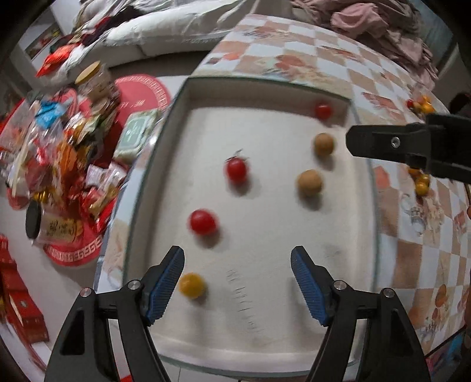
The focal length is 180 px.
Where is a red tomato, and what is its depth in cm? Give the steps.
Pixel: (203, 223)
Edge pixels: (188, 222), (216, 222)
Size in the image = 216 − 188 = 28 px
Actual size ≈ 2.2 cm
Distance from the camera = focal length × actual size ÷ size in the image = 180 × 2.2 ÷ 28 = 14.1 cm
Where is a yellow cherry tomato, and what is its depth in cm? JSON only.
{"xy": [192, 285], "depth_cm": 12.8}
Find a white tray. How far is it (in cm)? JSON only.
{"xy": [264, 332], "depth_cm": 12.9}
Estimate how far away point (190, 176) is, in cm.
17.4
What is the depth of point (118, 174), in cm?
34.4
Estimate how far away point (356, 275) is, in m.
0.138
